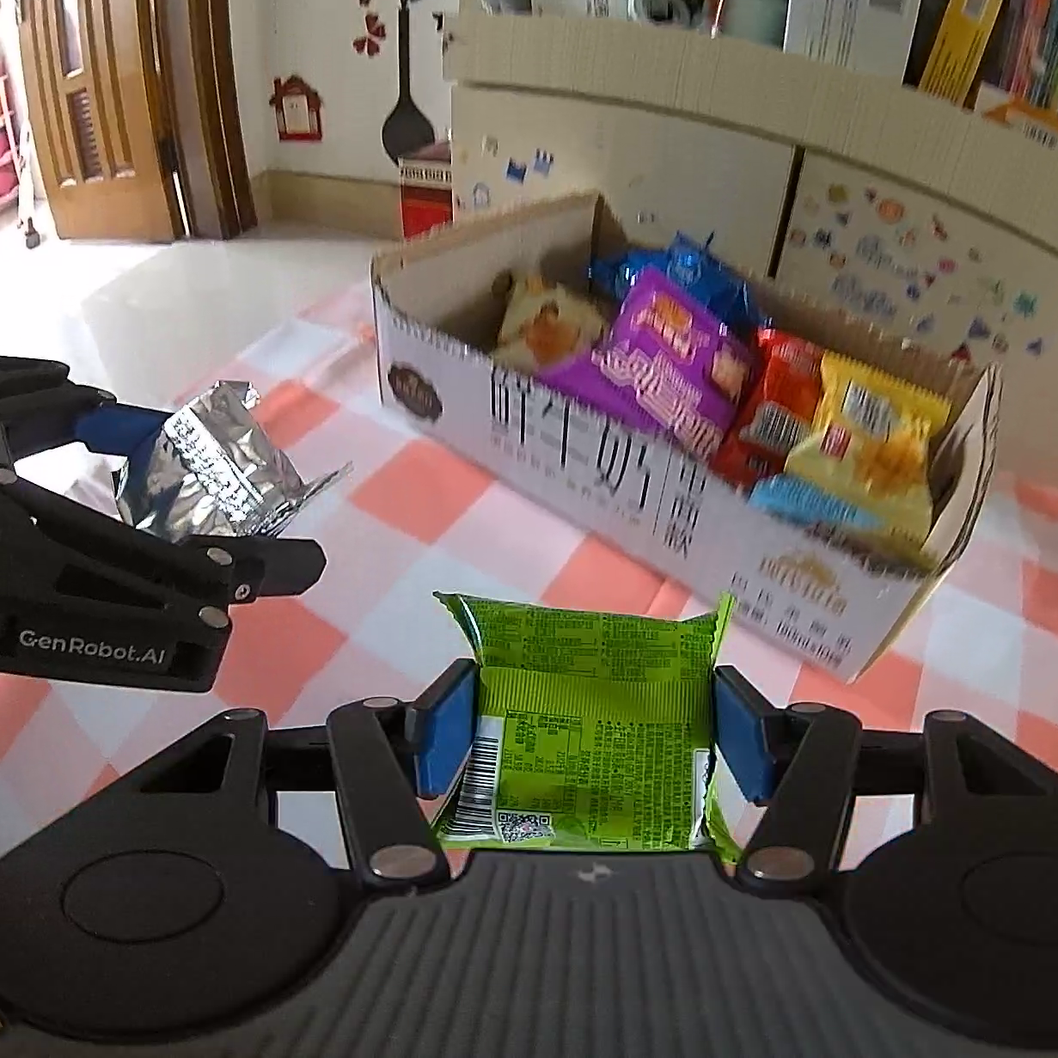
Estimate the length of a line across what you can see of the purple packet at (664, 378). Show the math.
Actual span ≈ 6.8 cm
Edges: (609, 332), (726, 429)
Span in the image = sqrt((726 - 609)^2 + (429 - 332)^2) = 152 px
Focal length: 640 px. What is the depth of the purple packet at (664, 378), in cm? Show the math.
Distance = focal length * actual span / span in the image = 640 * 6.8 / 152 = 28.6 cm
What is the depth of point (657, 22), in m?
0.32
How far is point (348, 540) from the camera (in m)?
0.28
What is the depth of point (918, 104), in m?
0.26
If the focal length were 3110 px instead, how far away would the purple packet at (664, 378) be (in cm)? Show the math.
Distance = focal length * actual span / span in the image = 3110 * 6.8 / 152 = 139.1 cm
